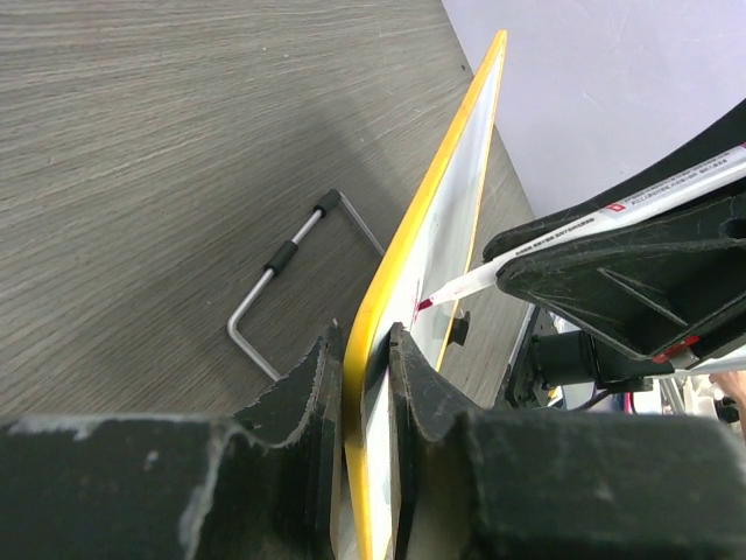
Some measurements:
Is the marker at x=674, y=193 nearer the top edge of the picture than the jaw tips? Yes.
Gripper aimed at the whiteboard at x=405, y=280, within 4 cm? Yes.
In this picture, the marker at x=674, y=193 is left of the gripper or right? Right.
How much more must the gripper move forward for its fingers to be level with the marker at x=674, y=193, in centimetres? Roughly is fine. 4 cm.
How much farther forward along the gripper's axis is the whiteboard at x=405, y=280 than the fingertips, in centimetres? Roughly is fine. 1 cm.
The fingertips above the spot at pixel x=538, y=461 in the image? Yes.
